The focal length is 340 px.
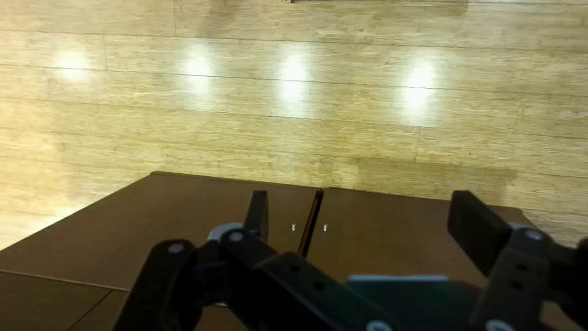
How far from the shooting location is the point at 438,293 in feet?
0.300

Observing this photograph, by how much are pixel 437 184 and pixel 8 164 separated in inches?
67.80

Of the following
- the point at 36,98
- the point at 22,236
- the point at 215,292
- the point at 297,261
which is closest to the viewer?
the point at 297,261

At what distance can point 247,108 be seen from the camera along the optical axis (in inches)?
48.05

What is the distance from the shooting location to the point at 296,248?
885 mm

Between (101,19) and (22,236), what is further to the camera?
(22,236)

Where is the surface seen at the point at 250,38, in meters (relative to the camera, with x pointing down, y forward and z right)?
(-0.438, 1.147, -0.155)

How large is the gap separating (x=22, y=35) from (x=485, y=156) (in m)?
1.730

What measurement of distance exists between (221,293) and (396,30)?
3.759 feet

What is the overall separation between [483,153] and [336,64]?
1.957 feet

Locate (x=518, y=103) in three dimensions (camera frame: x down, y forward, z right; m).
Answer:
(-0.211, 1.113, 0.733)

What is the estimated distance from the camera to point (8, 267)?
0.715 metres

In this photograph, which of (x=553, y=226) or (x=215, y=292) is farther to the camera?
(x=553, y=226)

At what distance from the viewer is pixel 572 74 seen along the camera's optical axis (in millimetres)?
1063

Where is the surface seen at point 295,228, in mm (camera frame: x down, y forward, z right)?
(177, 984, -2)

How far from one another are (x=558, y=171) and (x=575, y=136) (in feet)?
0.416

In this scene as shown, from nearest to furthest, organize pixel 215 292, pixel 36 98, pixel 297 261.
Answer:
pixel 297 261
pixel 215 292
pixel 36 98

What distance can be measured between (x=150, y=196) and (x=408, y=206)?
872mm

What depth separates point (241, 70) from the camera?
1181mm

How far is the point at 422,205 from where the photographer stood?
1.194 meters

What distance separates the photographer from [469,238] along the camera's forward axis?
141 millimetres

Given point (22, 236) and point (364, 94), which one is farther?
point (22, 236)

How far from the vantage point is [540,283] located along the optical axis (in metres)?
0.086
